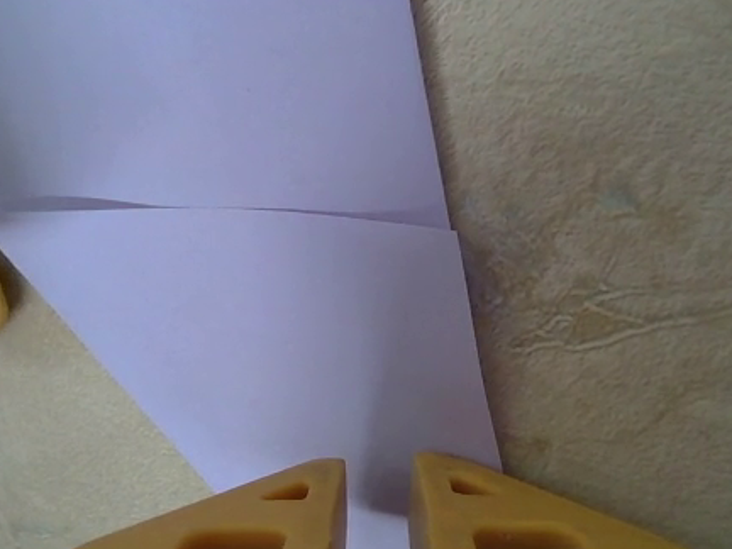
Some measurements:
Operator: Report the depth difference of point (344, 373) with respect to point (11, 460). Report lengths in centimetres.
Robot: -7.1 centimetres
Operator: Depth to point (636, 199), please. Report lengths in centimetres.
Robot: 6.6 centimetres
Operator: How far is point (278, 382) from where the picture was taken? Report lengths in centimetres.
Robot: 10.2 centimetres
